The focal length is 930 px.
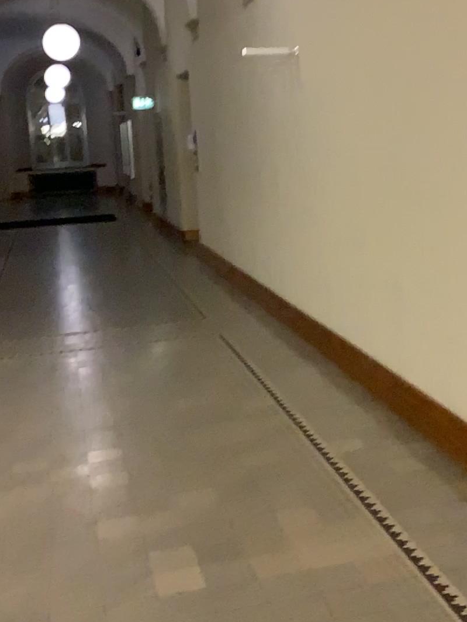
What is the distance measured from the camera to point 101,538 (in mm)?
4284

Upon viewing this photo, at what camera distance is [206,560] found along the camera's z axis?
402 centimetres

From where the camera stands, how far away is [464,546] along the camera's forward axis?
3.93 m

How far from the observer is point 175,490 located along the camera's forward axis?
475cm

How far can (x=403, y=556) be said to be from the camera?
390cm

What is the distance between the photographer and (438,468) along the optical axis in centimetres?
493

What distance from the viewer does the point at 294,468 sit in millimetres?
4924

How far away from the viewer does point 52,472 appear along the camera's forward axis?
5.09m
